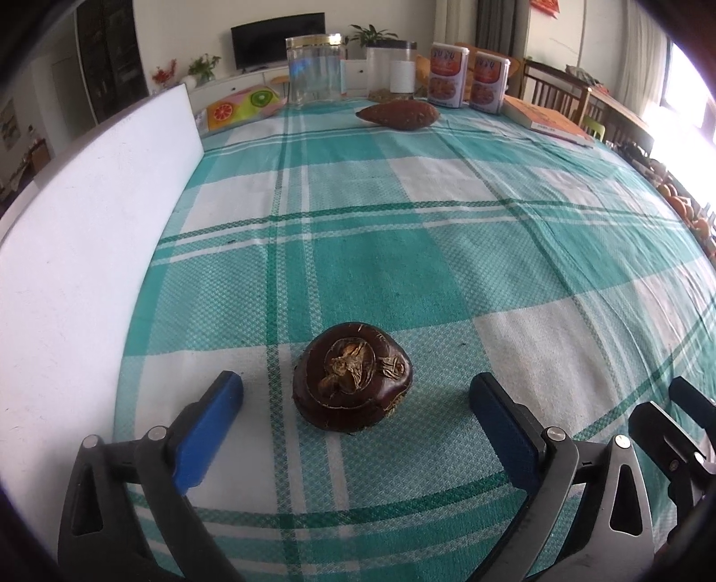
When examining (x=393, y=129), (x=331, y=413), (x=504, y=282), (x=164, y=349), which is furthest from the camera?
(x=393, y=129)

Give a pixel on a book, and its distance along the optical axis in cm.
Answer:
[551, 121], 34.7 cm

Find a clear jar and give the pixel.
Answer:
(314,67)

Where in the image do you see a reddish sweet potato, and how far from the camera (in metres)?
(398, 114), 0.268 metres

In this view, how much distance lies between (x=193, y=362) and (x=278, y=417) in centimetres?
5.2

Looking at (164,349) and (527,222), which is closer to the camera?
(164,349)

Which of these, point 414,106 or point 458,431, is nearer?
point 458,431

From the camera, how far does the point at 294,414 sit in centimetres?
10.5

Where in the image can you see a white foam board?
(90, 233)

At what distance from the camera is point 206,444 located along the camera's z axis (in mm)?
72

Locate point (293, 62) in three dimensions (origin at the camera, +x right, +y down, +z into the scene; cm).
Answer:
(-9.0, -35.0, 29.6)

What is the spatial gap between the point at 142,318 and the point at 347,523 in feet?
0.511

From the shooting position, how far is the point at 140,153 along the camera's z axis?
0.140 meters

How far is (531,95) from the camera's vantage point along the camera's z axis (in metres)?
1.437

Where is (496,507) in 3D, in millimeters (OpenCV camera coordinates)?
(58, 86, 76)

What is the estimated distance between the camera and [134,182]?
137mm

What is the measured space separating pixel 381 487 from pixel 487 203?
0.205m

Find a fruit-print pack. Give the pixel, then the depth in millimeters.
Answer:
(242, 105), 309 millimeters

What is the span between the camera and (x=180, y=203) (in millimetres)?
205

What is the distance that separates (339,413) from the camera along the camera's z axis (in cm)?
8.9

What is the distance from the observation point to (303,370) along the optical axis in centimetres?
9.7

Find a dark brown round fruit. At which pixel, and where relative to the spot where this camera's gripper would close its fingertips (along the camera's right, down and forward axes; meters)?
[352, 378], offset (0.000, -0.007, -0.039)
